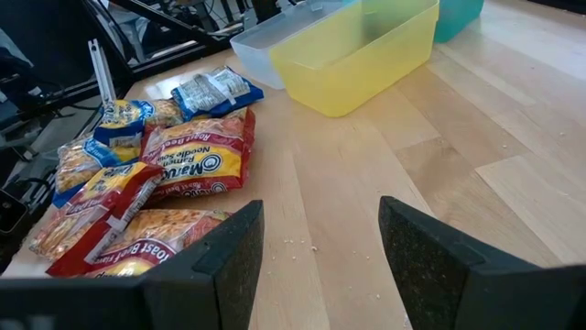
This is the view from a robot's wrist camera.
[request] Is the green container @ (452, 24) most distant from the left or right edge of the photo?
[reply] left
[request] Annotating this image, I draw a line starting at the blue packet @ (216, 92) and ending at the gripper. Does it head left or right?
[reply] right
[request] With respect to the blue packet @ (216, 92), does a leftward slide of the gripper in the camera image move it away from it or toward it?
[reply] toward it
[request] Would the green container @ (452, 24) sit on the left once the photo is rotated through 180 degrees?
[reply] yes
